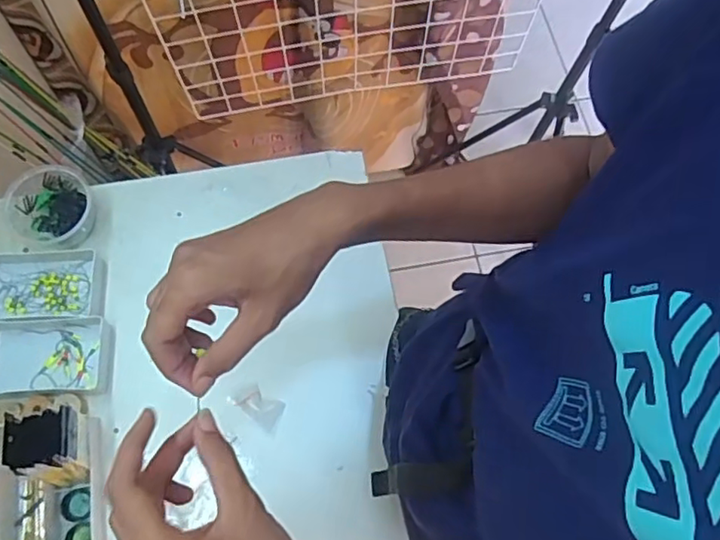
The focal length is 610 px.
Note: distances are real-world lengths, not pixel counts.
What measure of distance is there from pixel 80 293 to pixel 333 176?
13.85 inches

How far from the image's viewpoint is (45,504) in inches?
24.67

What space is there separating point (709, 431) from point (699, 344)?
0.106 feet

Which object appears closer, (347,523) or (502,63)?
(347,523)

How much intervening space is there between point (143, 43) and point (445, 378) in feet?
2.811

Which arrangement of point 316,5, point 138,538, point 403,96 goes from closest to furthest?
point 138,538 → point 316,5 → point 403,96

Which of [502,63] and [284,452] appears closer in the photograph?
[284,452]

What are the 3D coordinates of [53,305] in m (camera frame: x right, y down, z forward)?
(-0.367, 0.042, 0.712)

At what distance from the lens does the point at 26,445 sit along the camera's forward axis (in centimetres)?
57.1

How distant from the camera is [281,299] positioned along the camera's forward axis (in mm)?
356

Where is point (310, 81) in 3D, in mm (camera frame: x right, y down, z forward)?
(-89, -342, 1079)

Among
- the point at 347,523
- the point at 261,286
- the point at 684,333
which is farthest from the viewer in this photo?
the point at 347,523

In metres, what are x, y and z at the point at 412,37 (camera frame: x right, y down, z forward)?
(0.088, -0.399, 1.026)

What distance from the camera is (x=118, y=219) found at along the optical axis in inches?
29.37

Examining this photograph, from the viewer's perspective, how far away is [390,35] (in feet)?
3.335

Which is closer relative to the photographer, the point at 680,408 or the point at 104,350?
the point at 680,408

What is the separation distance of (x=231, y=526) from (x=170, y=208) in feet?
1.693

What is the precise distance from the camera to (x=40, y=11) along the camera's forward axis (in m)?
0.890

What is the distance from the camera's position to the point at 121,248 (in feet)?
2.428

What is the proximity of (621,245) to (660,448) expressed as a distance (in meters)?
0.095

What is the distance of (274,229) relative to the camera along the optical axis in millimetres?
364

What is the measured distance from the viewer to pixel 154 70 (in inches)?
43.60

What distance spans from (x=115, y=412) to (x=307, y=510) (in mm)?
242
